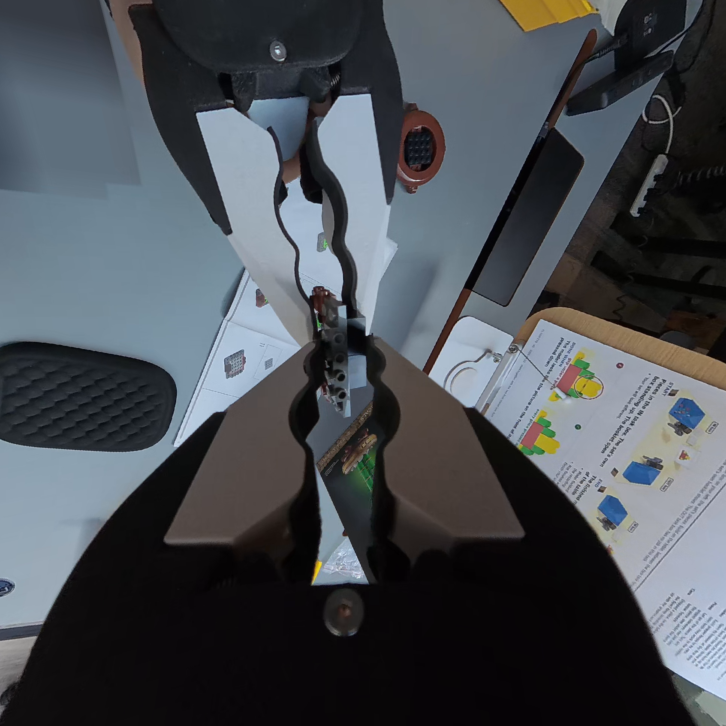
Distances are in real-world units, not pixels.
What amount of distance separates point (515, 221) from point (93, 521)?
0.774 meters

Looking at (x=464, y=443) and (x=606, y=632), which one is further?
(x=464, y=443)

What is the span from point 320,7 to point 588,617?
18.3 centimetres

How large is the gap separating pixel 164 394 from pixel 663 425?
1.901 feet

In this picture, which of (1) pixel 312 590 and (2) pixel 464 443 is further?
(2) pixel 464 443

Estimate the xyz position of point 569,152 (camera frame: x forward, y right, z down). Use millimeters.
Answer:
(562, 320, -328)

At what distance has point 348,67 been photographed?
132mm

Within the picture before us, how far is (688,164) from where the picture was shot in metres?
1.786

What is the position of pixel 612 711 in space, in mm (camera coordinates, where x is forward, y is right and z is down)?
(41, 30, 42)

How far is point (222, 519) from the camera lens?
65mm

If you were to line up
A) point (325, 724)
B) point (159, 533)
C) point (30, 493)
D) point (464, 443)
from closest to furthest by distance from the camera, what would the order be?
point (325, 724), point (159, 533), point (464, 443), point (30, 493)

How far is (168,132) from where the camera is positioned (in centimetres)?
12.0

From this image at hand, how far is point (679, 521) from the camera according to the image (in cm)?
37.5

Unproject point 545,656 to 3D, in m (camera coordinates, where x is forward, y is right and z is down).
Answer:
(0.046, 0.024, 0.039)

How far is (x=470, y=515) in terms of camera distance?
6.8 centimetres

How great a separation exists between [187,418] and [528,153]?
2.051 ft

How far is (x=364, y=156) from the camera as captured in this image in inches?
5.54

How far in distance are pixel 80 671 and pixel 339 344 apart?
110mm

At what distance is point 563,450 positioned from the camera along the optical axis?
1.460ft

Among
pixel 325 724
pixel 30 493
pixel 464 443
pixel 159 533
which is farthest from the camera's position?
pixel 30 493

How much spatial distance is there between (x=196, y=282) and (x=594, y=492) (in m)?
0.538

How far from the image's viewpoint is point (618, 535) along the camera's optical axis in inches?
15.82

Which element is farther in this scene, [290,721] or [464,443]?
[464,443]
